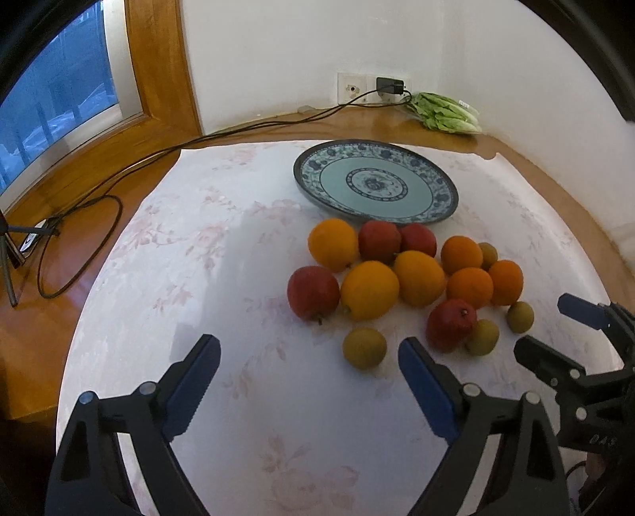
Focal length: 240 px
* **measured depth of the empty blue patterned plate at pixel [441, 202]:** 21.3cm
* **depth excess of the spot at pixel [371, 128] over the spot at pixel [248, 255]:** 21.3cm
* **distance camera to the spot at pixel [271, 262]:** 17.9cm
